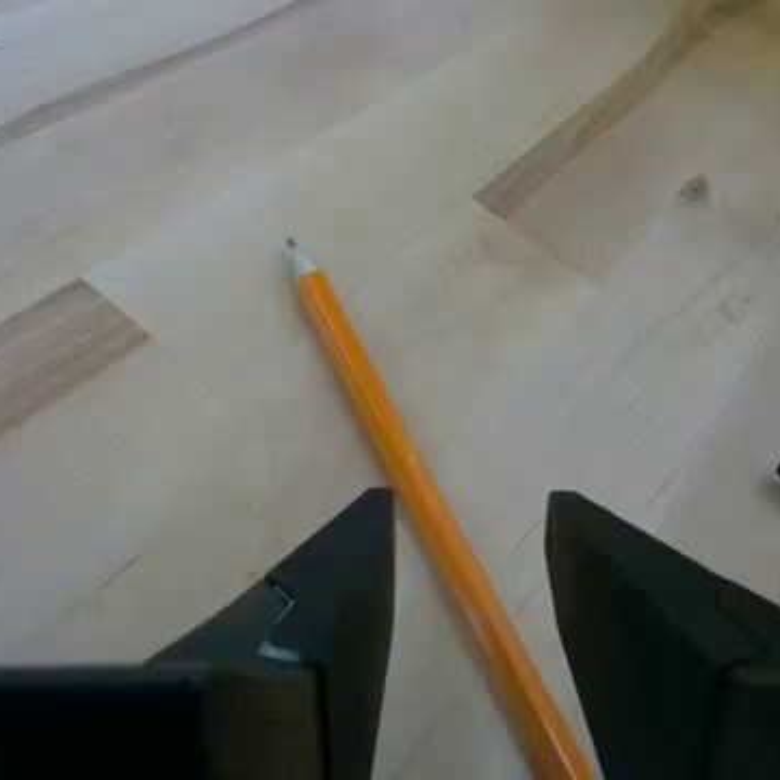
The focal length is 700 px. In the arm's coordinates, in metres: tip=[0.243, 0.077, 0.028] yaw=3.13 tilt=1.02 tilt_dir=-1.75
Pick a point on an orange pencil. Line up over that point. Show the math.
Orange pencil: pixel (469, 588)
Spot straight below the gripper: (420, 592)
Error right in the image ≈ 0.010 m
Error up in the image ≈ 0.000 m
Image right, in the arm's axes = (cos(yaw), sin(yaw)) = (cos(3.13), sin(3.13)) = (-1.000, 0.012)
Image up, in the arm's axes = (-sin(yaw), cos(yaw)) = (-0.012, -1.000)
Move = error right * image right + error up * image up = 0.010 * (-1.000, 0.012) + 0.000 * (-0.012, -1.000) = (-0.010, 0.000) m
Target = tip + move = (0.243, 0.077) + (-0.010, 0.000) = (0.233, 0.077) m
Distance to move = sqrt((-0.010)^2 + 0.000^2) = 0.010 m
Lined up already (within 0.02 m)? 0.010 < 0.02, so yes
